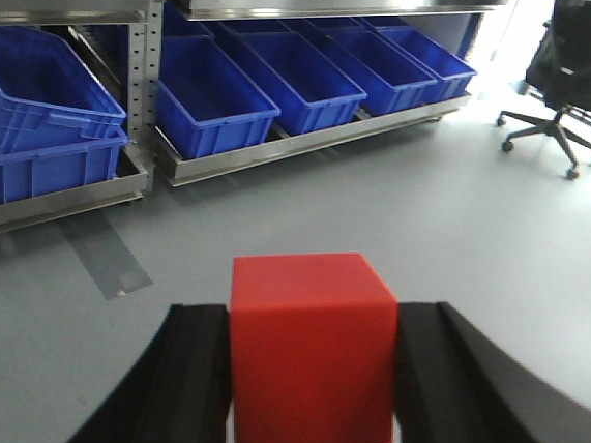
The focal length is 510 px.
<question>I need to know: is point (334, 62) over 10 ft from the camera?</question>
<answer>no</answer>
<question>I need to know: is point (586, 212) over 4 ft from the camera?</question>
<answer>yes</answer>
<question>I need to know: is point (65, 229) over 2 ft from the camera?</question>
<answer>yes</answer>
